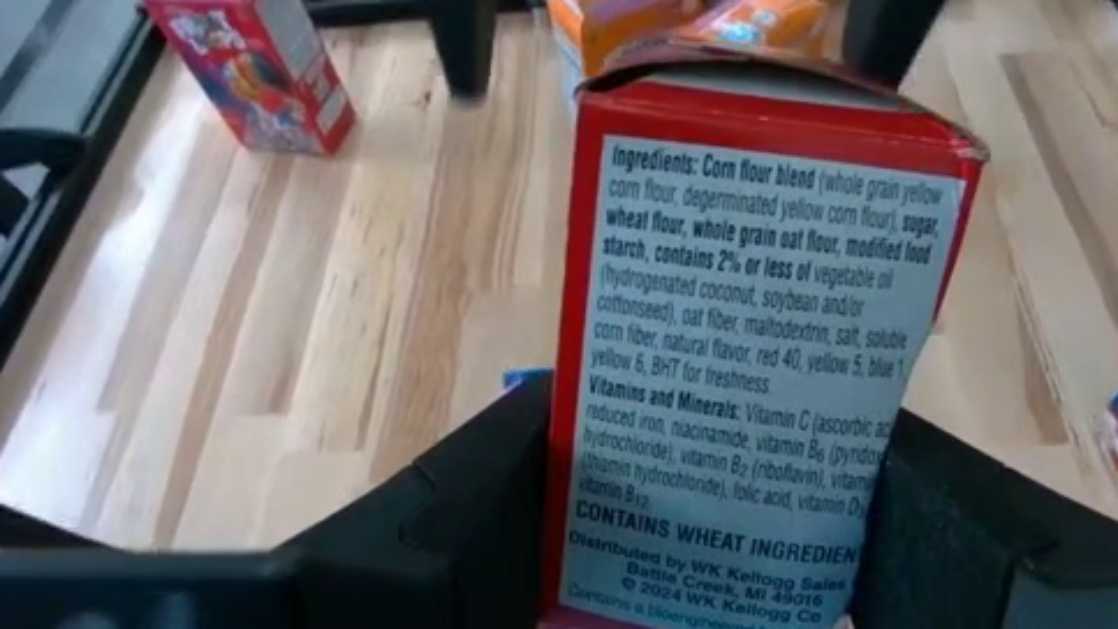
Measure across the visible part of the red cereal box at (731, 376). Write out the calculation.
Real size ≈ 3.6 cm
Endpoints: (559, 362), (903, 391)
Apparent size = sqrt((903 - 559)^2 + (391 - 362)^2) = 345 px
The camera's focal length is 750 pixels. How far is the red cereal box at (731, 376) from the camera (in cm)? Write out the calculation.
Depth = focal length * real size / apparent size = 750 * 3.6 / 345 = 7.8 cm
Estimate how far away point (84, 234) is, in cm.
49.4
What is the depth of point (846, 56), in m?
0.122
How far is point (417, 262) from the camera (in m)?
0.458
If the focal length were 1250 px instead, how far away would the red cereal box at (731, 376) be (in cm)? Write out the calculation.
Depth = focal length * real size / apparent size = 1250 * 3.6 / 345 = 13.0 cm
